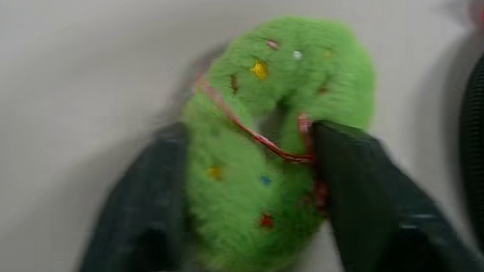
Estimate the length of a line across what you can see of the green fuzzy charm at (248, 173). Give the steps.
Actual size: about 8.2 cm
Edge pixels: (203, 267), (324, 19)
Apparent size = sqrt((324 - 203)^2 + (267 - 19)^2) = 276 px
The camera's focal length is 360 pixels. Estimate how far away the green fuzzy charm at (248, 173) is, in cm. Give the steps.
Distance from the camera = focal length * actual size / apparent size = 360 * 8.2 / 276 = 10.7 cm
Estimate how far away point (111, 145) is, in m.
0.10
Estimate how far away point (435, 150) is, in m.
0.12
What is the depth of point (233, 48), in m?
0.11
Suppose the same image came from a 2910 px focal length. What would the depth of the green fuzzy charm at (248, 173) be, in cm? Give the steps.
Distance from the camera = focal length * actual size / apparent size = 2910 * 8.2 / 276 = 86.5 cm
